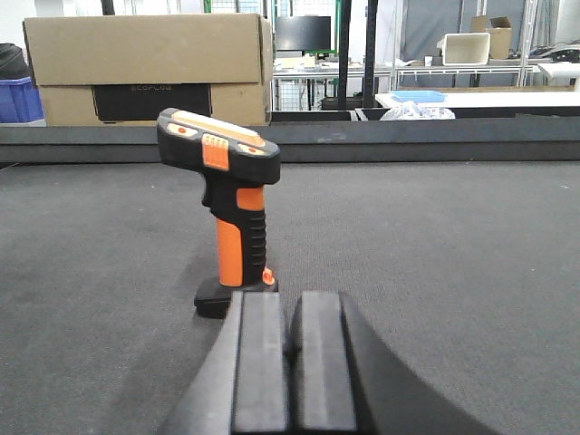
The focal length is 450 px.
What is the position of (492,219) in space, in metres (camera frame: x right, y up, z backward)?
(0.276, -0.024, -0.629)

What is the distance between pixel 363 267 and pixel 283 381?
0.43 m

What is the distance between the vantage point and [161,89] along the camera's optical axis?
954mm

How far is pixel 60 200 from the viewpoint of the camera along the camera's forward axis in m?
0.75

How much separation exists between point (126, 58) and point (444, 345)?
0.83 meters

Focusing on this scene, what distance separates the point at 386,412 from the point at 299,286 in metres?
0.40

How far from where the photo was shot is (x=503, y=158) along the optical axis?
0.92 meters

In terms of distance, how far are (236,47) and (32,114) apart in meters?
1.17

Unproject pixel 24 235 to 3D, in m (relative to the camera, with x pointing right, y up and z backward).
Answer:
(-0.365, -0.044, -0.614)

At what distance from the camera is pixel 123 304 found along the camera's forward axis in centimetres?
44.2

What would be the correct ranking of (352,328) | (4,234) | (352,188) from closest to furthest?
1. (352,328)
2. (4,234)
3. (352,188)

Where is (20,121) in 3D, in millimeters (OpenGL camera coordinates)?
(-1005, 298, -1664)

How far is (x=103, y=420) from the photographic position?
30.6cm

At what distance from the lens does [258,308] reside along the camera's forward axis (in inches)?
4.15

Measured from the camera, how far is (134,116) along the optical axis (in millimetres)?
974

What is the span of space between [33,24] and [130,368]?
2.734 feet

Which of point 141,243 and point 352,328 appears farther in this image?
point 141,243

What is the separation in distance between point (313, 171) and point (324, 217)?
0.794 ft

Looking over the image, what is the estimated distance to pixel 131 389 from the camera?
0.33 meters

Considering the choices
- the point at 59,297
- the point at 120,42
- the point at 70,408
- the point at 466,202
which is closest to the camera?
the point at 70,408

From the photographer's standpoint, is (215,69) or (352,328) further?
(215,69)

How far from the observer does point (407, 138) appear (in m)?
0.93
